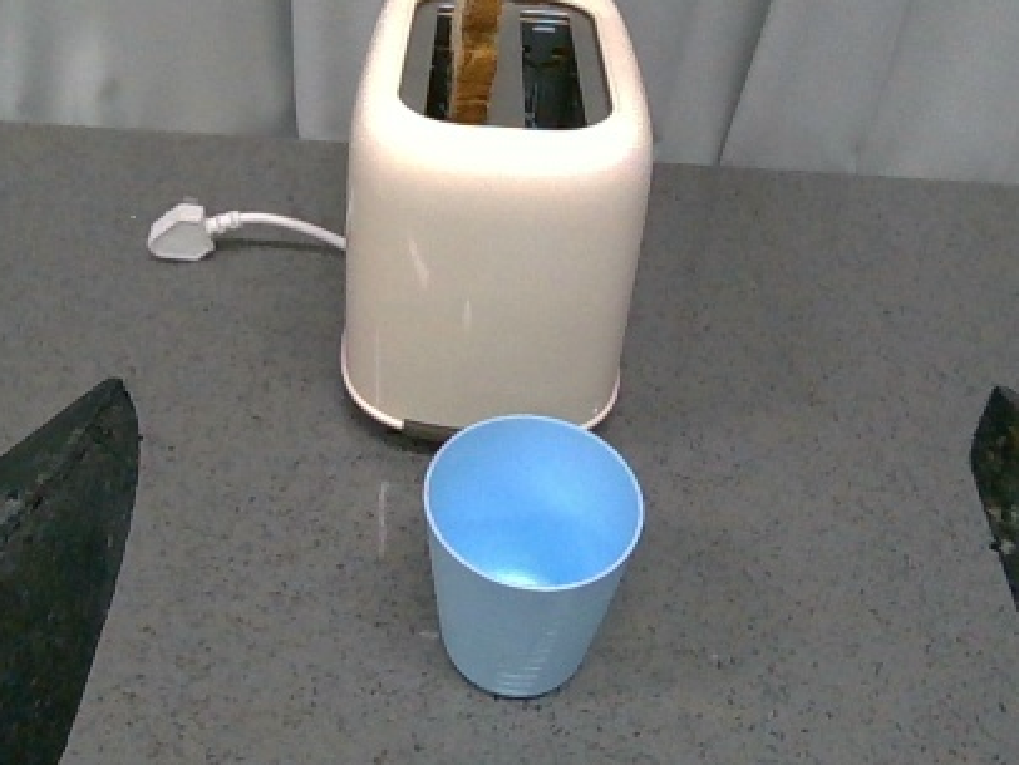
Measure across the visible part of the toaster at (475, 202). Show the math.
Real size: about 12.3 cm
Endpoints: (350, 198), (643, 209)
Size in the image = sqrt((643 - 350)^2 + (209 - 198)^2) = 293 px
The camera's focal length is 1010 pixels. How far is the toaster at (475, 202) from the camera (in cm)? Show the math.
Depth = focal length * real size / size in the image = 1010 * 12.3 / 293 = 42.4 cm
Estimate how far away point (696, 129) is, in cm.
71.3
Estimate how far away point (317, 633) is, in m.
0.40
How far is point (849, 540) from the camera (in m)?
0.45
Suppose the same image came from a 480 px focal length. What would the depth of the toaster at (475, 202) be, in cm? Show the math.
Depth = focal length * real size / size in the image = 480 * 12.3 / 293 = 20.2 cm
